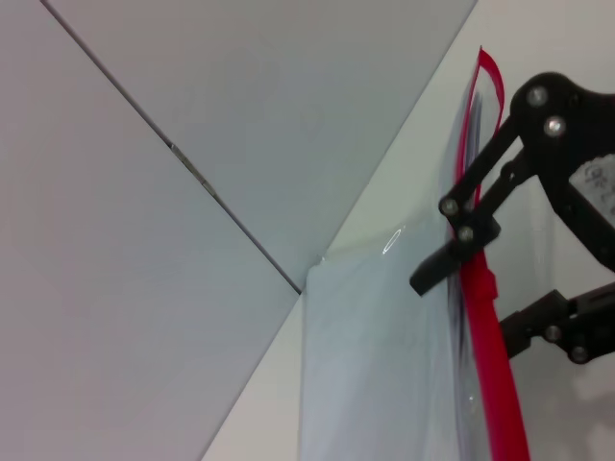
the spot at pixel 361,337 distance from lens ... 391 mm
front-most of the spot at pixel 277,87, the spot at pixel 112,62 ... the spot at pixel 112,62
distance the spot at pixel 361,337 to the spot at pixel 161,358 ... 130 mm
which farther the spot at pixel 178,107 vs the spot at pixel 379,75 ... the spot at pixel 379,75
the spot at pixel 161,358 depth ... 366 mm
